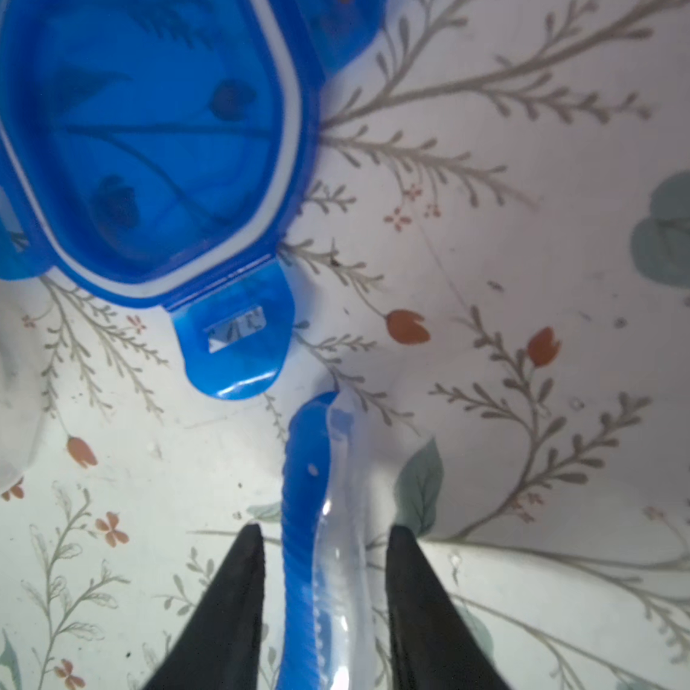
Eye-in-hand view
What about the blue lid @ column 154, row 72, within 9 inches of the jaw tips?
Yes
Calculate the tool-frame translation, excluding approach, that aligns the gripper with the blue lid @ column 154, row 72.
Left 1.6 inches, up 3.7 inches
